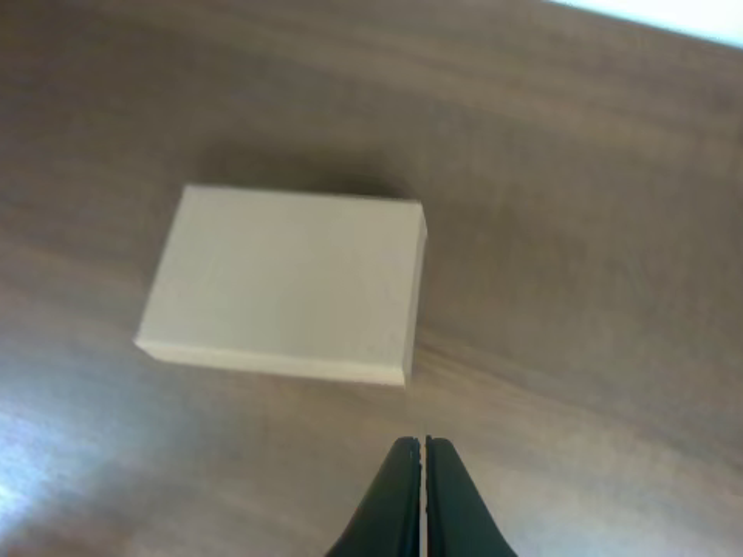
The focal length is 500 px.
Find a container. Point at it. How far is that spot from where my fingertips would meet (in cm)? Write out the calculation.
Where the fingertips would meet: pixel (423, 461), depth ≈ 9.5 cm
Container: pixel (287, 282), depth ≈ 37.1 cm
Ahead = object depth - fingertip depth = 37.1 - 9.5 = 27.6 cm
Right of the fingertips ≈ -10.1 cm
Down from the fingertips ≈ -3.1 cm
Total distance = sqrt(ahead^2 + right^2 + down^2) = sqrt(27.6^2 + (-10.1)^2 + (-3.1)^2) = 29.6 cm
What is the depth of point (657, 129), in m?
0.51
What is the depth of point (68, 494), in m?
0.46
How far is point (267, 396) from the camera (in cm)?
47.4
